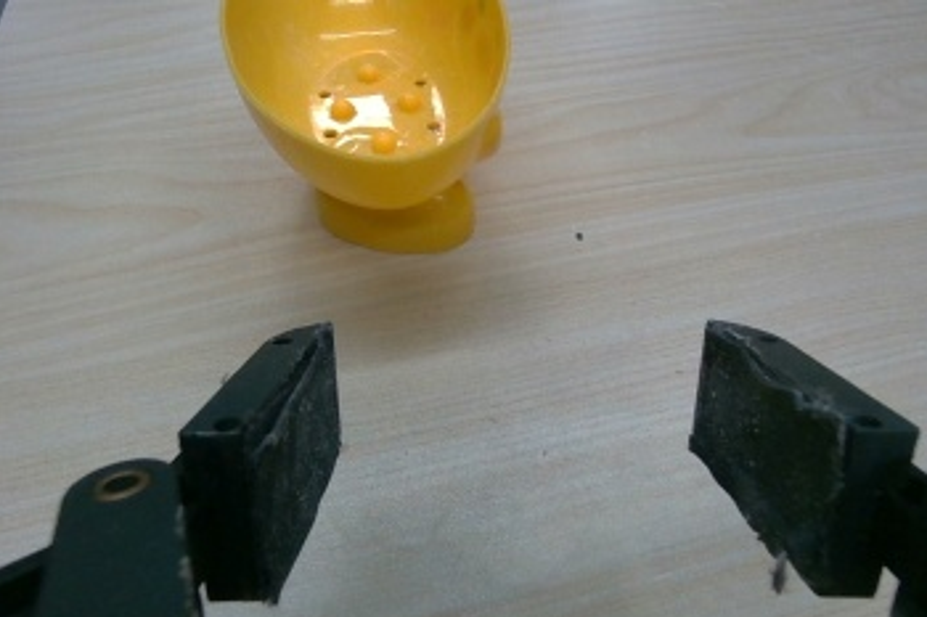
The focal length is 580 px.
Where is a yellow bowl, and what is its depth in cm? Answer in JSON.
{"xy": [369, 75], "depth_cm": 19.4}
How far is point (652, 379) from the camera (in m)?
0.160
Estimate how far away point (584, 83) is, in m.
0.240
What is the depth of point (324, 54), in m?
0.194
